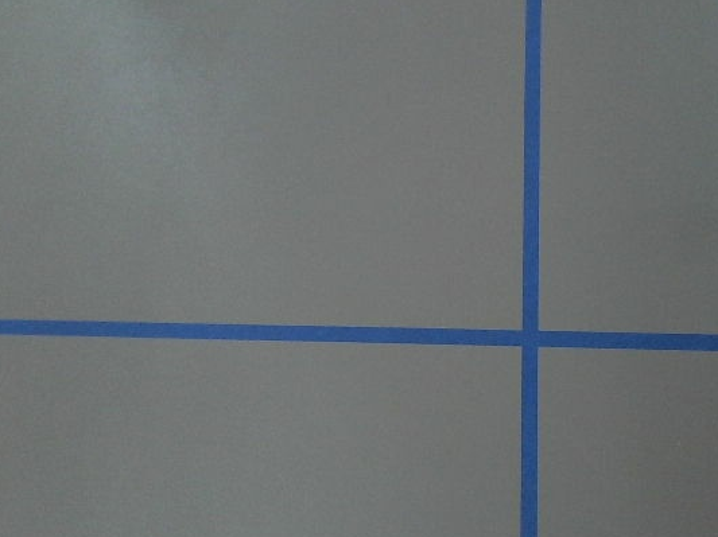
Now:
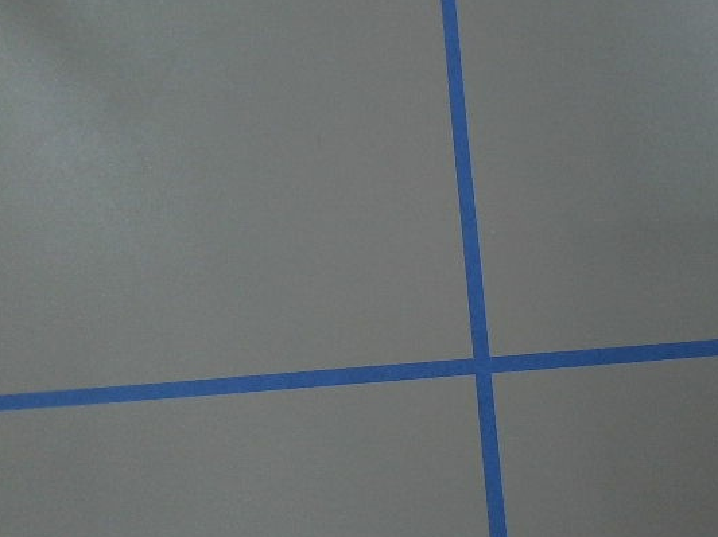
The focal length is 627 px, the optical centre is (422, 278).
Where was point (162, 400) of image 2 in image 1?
[218, 339]
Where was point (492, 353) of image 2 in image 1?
[540, 327]
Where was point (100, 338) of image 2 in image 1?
[162, 273]
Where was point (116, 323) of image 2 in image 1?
[178, 260]
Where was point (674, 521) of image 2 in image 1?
[701, 508]
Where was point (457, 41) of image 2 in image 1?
[539, 3]
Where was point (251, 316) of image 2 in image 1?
[308, 267]
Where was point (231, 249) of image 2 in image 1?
[293, 199]
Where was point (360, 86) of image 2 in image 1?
[434, 43]
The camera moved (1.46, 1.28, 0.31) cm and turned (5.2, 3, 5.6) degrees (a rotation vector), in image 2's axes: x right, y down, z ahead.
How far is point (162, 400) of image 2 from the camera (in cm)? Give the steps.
Match in image 1: (218, 339)
Lens distortion: small
With the camera's turn undone = (218, 339) rotated by (-5.2, -3, -5.6) degrees = (188, 421)
Shift in x = 188 - 162 = 26 px
Pixels from centre = 188 - 422 = -234 px
Depth = (focal length * move right - pixels from centre * move ahead) / shift = (627 * 1.46 - (-234) * 0.31) / 26 = (915.42 - (-72.54)) / 26 = 987.96 / 26 = 38.0 cm
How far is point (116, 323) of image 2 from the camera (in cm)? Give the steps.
Match in image 1: (178, 260)
Lens distortion: small
With the camera's turn undone = (178, 260) rotated by (-5.2, -3, -5.6) degrees = (141, 343)
Shift in x = 141 - 116 = 25 px
Pixels from centre = 141 - 422 = -281 px
Depth = (focal length * move right - pixels from centre * move ahead) / shift = (627 * 1.46 - (-281) * 0.31) / 25 = (915.42 - (-87.11)) / 25 = 1002.53 / 25 = 40.1 cm
